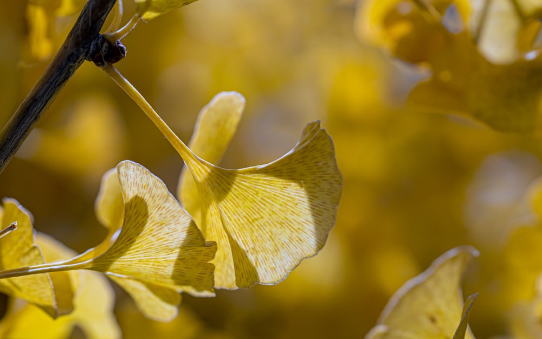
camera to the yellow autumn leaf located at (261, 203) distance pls 22.5 cm or so.
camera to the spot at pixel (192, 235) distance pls 21.7 cm or so.
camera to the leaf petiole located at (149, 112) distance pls 21.3 cm or so.
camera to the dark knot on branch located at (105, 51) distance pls 21.1 cm or so.
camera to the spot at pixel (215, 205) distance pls 23.2 cm or so.
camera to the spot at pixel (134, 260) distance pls 23.2 cm or so.
